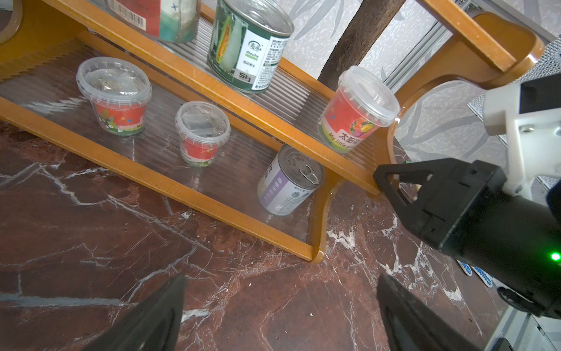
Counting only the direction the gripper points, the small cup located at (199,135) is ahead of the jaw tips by 19.9 cm.
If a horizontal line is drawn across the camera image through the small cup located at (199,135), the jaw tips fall below it.
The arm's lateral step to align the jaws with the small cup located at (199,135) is 10.8 cm left.
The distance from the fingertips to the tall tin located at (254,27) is 18.3 cm.
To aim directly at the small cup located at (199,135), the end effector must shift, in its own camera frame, up.
